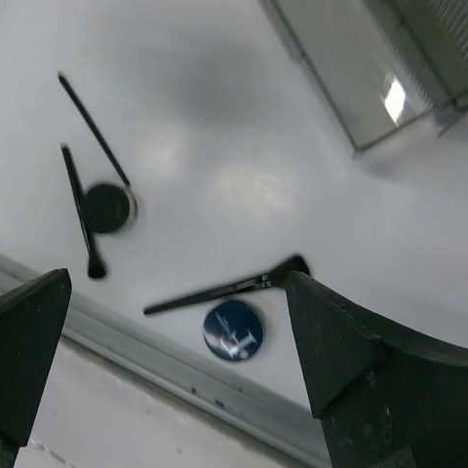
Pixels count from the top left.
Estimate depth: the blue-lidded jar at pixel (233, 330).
Around 39.2 cm
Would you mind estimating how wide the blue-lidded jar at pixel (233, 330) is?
Around 6.4 cm
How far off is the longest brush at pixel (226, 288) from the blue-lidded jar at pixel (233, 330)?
Around 4.5 cm
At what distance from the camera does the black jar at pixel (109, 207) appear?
Around 43.7 cm
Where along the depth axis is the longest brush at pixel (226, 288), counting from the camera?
Around 41.2 cm
